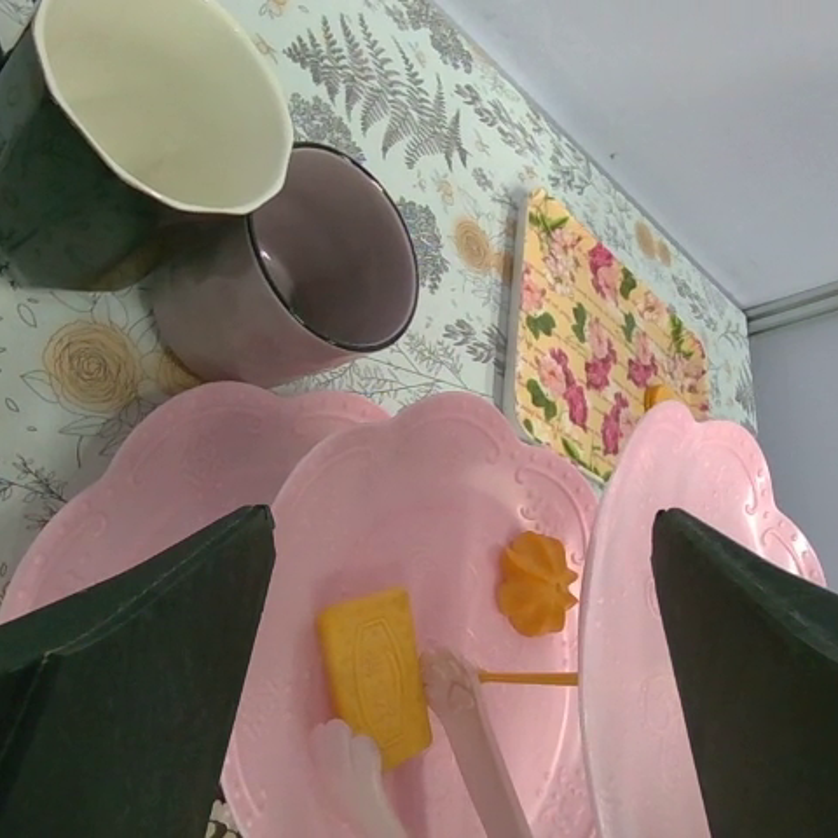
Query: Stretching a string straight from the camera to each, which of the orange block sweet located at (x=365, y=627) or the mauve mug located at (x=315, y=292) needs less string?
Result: the orange block sweet
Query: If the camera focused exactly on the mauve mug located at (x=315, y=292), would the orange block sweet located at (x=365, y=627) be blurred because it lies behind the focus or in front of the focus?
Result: in front of the focus
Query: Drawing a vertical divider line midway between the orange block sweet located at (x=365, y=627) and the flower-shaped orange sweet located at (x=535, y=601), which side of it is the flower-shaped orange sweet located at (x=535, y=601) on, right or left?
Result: right
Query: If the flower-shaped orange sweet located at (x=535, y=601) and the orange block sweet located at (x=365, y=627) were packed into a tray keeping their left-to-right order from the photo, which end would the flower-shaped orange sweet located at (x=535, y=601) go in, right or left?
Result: right
